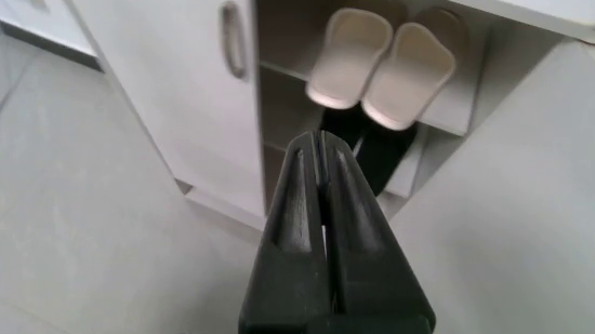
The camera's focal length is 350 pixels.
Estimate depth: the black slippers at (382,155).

Approximately 26.1 in

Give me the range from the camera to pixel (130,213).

Approximately 39.7 in

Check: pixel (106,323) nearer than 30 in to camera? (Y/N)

N

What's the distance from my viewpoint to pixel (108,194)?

Approximately 40.7 in

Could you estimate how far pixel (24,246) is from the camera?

Approximately 39.2 in

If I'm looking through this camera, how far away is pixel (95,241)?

Approximately 38.7 in

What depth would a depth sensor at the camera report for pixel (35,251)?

Approximately 39.0 in

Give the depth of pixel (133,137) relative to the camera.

Approximately 43.7 in

